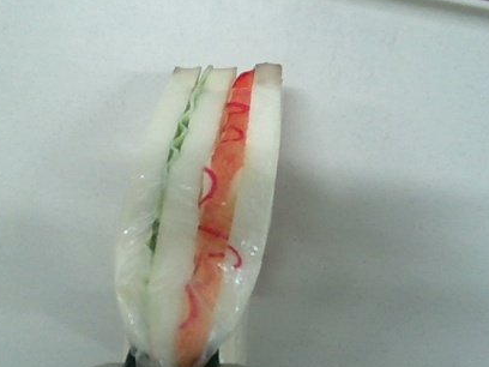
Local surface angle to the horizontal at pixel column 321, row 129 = 1°
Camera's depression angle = 79°
